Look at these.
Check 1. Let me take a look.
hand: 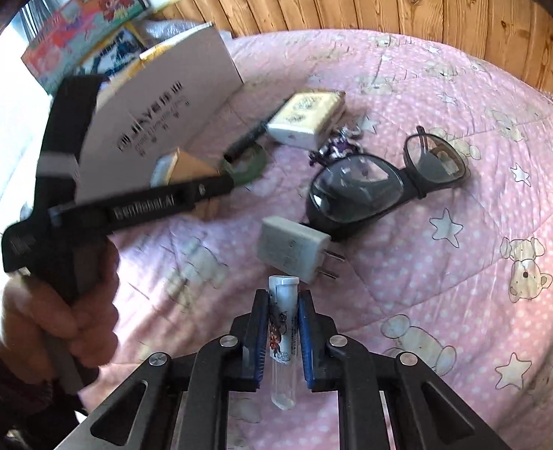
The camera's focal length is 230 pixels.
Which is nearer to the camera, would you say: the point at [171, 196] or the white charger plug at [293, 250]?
the point at [171, 196]
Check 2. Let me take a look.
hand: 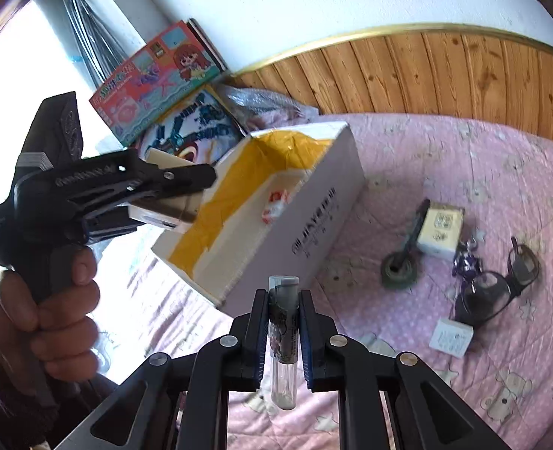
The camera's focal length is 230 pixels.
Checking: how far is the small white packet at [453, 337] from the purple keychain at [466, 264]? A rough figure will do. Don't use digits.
ninety-five millimetres
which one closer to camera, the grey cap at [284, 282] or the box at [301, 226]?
the grey cap
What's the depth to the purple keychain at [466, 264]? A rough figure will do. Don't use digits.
two hundred three millimetres
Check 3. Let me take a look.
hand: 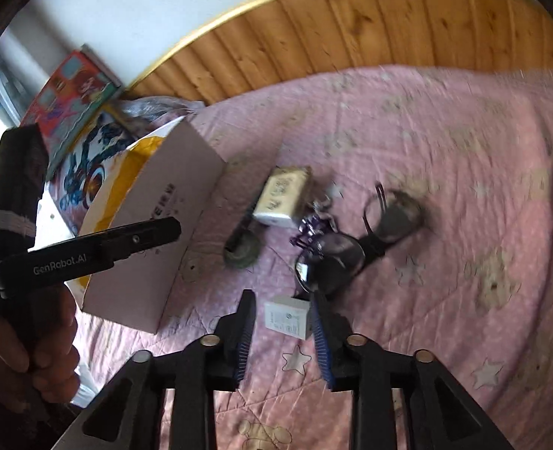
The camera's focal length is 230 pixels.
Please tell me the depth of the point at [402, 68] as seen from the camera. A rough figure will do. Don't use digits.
three hundred thirty-six millimetres
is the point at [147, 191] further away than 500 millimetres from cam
no
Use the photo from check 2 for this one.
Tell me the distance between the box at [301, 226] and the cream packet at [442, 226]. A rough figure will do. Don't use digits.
one hundred eighty-two millimetres
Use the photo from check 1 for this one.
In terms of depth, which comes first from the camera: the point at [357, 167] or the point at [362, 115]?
the point at [357, 167]
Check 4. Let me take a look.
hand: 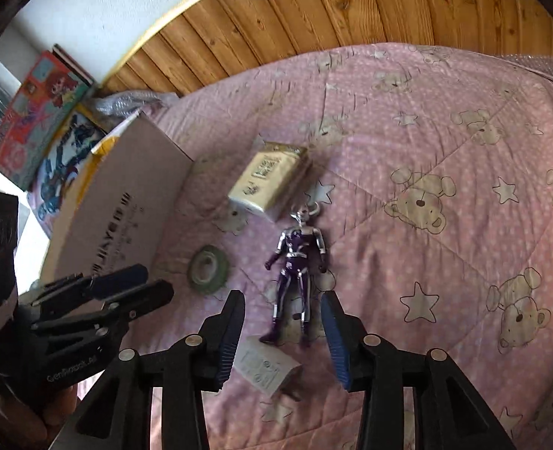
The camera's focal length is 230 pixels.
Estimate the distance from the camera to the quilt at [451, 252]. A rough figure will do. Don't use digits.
one hundred thirty-three millimetres
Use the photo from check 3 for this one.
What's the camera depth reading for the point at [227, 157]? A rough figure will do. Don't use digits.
four hundred eleven millimetres
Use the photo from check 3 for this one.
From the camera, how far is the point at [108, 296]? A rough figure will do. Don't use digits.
two hundred sixteen millimetres
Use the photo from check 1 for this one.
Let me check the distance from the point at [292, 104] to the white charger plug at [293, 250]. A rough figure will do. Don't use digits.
one hundred fifty-seven millimetres
